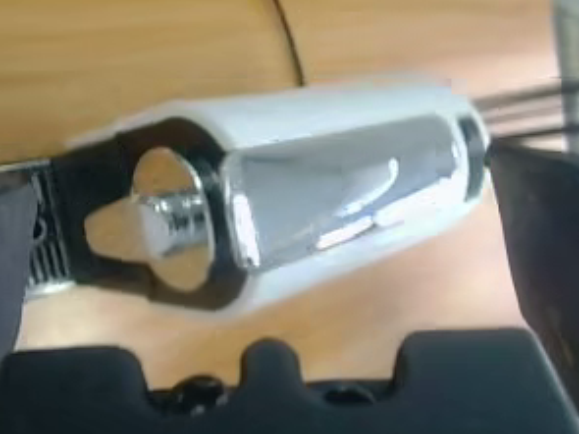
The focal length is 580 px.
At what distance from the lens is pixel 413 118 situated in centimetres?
31.6

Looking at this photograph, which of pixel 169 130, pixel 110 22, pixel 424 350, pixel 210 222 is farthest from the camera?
pixel 110 22

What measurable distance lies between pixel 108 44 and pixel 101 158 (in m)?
0.13

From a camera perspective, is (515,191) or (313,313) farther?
(313,313)

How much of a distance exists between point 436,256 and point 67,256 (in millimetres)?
465

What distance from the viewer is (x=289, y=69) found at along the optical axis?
0.54m

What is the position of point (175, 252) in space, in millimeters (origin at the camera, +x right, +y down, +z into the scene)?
(-51, 16, 256)

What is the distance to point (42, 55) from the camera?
1.248ft

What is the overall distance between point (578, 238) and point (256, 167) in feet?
0.58

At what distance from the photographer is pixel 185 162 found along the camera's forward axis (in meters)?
0.26

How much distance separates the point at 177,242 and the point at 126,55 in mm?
224

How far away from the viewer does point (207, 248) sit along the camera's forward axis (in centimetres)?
25.4

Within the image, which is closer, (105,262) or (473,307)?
(105,262)

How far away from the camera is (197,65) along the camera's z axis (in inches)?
18.31

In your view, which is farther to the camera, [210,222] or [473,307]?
[473,307]

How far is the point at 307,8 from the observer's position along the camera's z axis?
55.2cm

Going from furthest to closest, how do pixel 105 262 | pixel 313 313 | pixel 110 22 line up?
pixel 313 313 > pixel 110 22 > pixel 105 262

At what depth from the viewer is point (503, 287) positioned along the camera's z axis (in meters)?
0.81

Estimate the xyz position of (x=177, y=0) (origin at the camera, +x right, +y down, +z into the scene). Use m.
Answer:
(-0.088, -0.170, 0.453)

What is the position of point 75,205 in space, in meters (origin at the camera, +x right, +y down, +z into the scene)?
(-0.131, -0.007, 0.351)

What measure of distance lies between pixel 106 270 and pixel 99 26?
0.18 metres

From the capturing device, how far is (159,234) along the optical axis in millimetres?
251

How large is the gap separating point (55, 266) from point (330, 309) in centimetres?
29.0
